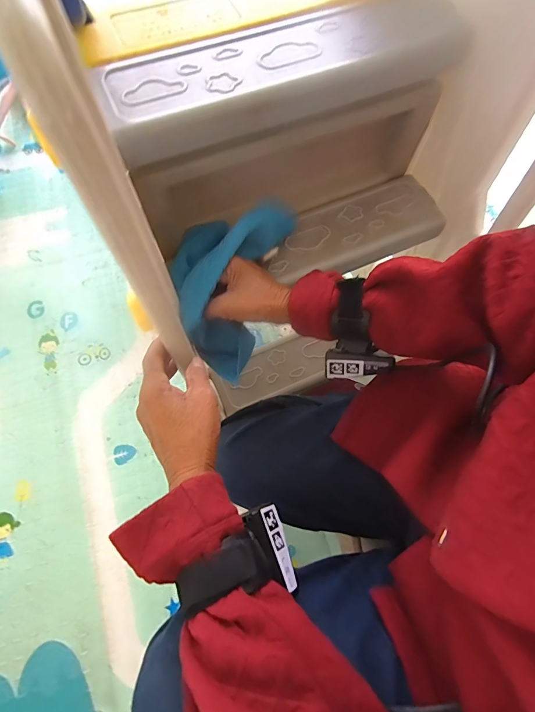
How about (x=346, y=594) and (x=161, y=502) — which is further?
(x=346, y=594)

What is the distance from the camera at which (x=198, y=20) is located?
1.210ft

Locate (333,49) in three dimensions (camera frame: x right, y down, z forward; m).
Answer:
(0.064, -0.299, 0.355)

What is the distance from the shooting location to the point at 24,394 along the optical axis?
747 mm

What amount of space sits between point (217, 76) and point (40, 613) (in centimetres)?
81.8

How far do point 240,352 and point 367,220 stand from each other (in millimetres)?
256

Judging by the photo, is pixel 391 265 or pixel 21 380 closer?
pixel 391 265

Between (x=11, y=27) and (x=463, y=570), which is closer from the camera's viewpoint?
(x=11, y=27)

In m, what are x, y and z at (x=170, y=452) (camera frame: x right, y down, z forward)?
(-0.073, 0.072, 0.273)

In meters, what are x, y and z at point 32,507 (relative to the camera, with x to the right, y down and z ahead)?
(-0.435, 0.282, 0.675)

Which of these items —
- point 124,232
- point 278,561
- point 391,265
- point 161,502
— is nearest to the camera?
point 124,232

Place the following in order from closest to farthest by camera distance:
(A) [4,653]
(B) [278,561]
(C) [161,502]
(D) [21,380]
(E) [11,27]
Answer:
1. (E) [11,27]
2. (C) [161,502]
3. (B) [278,561]
4. (A) [4,653]
5. (D) [21,380]

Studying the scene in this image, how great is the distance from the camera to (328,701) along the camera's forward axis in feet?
0.64

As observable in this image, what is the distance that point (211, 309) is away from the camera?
1.214 ft

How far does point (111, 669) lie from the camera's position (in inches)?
23.39

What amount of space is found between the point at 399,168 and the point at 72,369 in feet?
2.34

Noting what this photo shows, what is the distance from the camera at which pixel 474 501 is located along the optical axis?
196 millimetres

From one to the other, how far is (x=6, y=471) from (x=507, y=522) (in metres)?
0.81

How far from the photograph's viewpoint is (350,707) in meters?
0.20

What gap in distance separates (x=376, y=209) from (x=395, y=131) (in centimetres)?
9.2

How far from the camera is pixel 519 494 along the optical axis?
181 millimetres

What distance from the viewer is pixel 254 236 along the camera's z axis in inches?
15.88

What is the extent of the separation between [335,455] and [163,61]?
41.7cm
